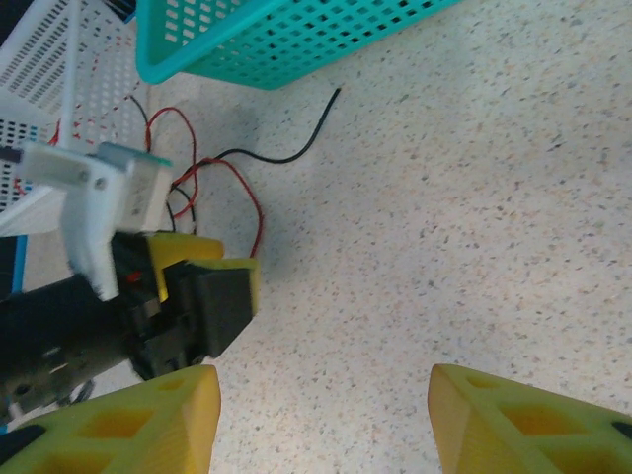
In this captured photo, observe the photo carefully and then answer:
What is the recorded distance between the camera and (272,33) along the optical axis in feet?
0.81

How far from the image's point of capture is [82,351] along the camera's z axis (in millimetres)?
192

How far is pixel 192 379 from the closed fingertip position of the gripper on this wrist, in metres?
0.03

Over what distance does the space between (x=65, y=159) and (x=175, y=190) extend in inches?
8.92

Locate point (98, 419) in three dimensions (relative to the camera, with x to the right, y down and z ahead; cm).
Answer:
(-4.0, 3.2, 7.0)

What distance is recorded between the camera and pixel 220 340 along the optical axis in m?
0.23

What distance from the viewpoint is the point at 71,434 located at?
62 mm

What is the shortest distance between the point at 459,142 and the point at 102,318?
228mm

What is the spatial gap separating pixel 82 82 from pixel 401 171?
0.33 metres

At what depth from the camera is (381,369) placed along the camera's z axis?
0.816ft

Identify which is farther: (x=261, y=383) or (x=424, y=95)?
(x=261, y=383)

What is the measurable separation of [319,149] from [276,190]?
5.2 centimetres

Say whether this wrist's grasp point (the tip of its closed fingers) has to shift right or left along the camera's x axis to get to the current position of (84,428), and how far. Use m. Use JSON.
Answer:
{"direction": "left", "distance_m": 0.042}

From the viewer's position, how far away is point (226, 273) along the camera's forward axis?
225mm

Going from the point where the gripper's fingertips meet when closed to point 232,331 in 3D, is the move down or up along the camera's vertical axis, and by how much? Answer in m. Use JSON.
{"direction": "down", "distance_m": 0.021}

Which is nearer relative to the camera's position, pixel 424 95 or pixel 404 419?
pixel 404 419

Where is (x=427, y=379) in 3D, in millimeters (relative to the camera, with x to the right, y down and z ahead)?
(66, 83, 231)

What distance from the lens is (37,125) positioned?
0.62m

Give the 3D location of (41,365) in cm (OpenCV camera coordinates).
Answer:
(-12.9, 5.9, 17.9)

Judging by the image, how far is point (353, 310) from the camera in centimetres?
26.7

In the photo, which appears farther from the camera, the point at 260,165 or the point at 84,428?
the point at 260,165

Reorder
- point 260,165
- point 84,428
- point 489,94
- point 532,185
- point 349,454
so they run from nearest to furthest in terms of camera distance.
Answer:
point 84,428 < point 532,185 < point 489,94 < point 349,454 < point 260,165

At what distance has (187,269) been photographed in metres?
0.22

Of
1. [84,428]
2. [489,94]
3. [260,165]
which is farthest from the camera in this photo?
[260,165]

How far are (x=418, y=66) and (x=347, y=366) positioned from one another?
21.1 centimetres

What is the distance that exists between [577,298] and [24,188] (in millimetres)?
720

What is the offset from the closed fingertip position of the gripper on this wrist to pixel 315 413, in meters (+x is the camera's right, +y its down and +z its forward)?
(-0.003, 0.088, 0.181)
